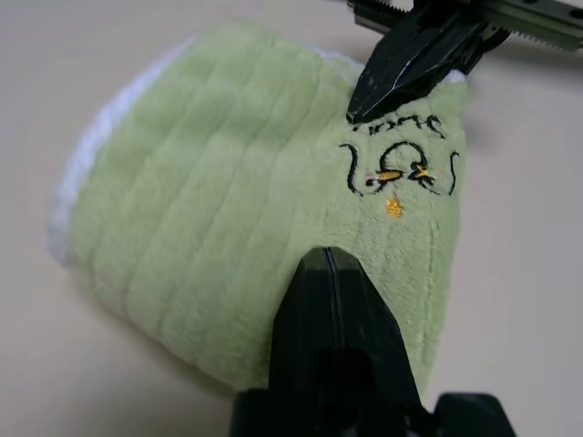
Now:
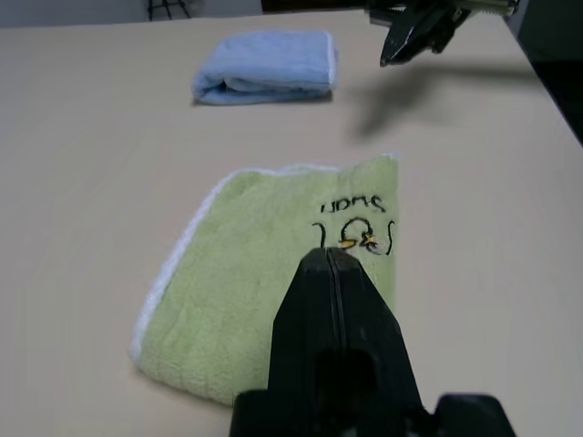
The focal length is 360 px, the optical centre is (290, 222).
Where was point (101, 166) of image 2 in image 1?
[73, 31]
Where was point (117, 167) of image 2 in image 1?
[93, 36]
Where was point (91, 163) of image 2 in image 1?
[60, 25]
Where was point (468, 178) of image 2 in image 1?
[538, 132]
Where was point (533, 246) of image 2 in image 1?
out of view
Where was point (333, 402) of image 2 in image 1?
on the gripper
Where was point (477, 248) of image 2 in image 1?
[539, 222]
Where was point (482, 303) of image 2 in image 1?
[536, 294]
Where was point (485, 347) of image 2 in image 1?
[533, 353]
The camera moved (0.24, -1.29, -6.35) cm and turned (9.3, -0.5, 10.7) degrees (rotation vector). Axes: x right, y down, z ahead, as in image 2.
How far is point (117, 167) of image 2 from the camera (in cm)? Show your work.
Match in image 1: (93, 36)
Lens distortion: small
Corrected for the turn = (93, 36) rotated by (-9.3, 0.5, -10.7) degrees = (84, 141)
Shift in x = 84 − 117 = -33 px
Pixels from centre = 84 − 290 = -206 px
Depth = (focal length × move right − pixels from centre × move ahead) / shift = (360 × 0.24 − (-206) × (-6.35)) / (-33) = (86.4 − 1308.1) / (-33) = -1221.7 / (-33) = 37.0 cm
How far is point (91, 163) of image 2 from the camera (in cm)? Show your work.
Match in image 1: (60, 25)
Lens distortion: small
Corrected for the turn = (60, 25) rotated by (-9.3, 0.5, -10.7) degrees = (53, 137)
Shift in x = 53 − 91 = -38 px
Pixels from centre = 53 − 290 = -237 px
Depth = (focal length × move right − pixels from centre × move ahead) / shift = (360 × 0.24 − (-237) × (-6.35)) / (-38) = (86.4 − 1504.95) / (-38) = -1418.55 / (-38) = 37.3 cm
